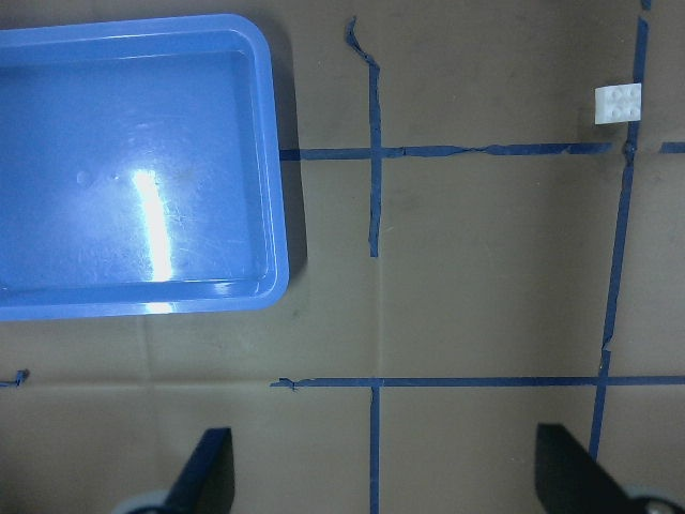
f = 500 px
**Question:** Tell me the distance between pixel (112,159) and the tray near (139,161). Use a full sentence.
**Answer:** Pixel (112,159) and the tray near (139,161) are 0.026 meters apart.

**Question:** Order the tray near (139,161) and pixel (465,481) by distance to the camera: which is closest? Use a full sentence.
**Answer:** Comparing the tray near (139,161) with pixel (465,481), the nearer to the camera is the tray near (139,161).

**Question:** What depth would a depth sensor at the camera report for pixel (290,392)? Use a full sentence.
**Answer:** The image puts pixel (290,392) at a depth of 0.535 meters.

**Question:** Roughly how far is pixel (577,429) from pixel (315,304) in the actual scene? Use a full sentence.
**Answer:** The real-world distance between pixel (577,429) and pixel (315,304) is approximately 0.314 meters.

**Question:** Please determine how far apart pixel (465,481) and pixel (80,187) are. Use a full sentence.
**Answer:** Measured in 3D, the distance from pixel (465,481) to pixel (80,187) is 0.510 meters.

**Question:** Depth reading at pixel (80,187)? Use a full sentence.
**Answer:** The image puts pixel (80,187) at a depth of 0.488 meters.

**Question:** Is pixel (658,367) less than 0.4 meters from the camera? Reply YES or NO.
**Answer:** NO.

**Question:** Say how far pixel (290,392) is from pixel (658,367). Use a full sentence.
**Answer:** Pixel (658,367) lies at a distance from pixel (290,392) of about 0.386 meters.

